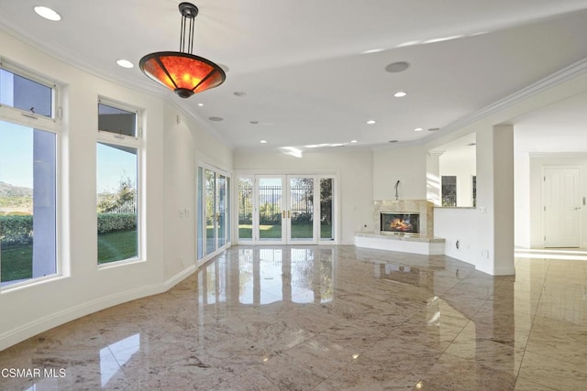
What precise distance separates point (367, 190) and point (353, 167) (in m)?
0.80

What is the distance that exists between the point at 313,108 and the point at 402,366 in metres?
3.90

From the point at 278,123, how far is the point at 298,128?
23.6 inches

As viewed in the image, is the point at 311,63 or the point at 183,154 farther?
the point at 183,154

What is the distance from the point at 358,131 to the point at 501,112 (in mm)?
2606

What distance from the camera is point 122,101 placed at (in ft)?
12.5

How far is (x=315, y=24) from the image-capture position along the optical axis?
264 centimetres

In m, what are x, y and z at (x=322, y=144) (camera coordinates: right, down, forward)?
(0.77, -1.36, 7.97)

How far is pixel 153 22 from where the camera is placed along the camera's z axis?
2.61 metres

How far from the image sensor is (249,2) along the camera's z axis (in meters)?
2.34

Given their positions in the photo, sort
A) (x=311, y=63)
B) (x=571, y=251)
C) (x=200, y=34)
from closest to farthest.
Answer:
(x=200, y=34) < (x=311, y=63) < (x=571, y=251)

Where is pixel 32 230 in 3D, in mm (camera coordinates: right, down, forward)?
(-2611, 349, 3004)

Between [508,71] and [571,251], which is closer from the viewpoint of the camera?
[508,71]

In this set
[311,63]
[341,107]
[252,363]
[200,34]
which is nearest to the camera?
[252,363]

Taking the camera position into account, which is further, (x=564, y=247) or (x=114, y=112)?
(x=564, y=247)

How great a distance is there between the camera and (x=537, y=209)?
817 centimetres

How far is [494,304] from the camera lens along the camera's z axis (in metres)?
3.71

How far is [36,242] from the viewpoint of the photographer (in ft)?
9.95

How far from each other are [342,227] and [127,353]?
22.3 ft

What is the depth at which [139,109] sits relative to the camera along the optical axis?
13.3 ft

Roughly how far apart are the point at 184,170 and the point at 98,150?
1.52m

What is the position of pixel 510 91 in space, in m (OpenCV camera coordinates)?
(3.09, -1.49, 4.27)

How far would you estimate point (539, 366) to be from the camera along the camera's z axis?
91.1 inches
